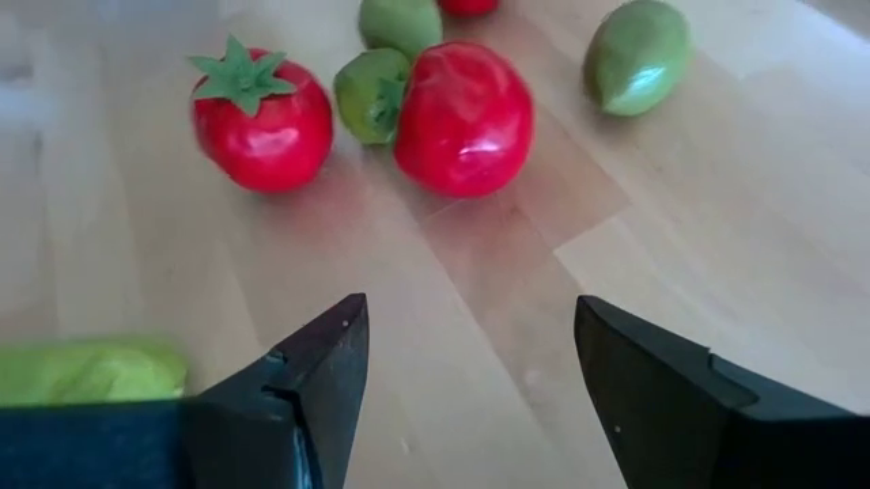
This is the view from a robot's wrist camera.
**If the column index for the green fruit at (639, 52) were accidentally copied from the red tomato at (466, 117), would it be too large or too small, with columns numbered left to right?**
Too small.

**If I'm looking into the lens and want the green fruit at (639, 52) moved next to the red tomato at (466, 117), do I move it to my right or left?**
Right.

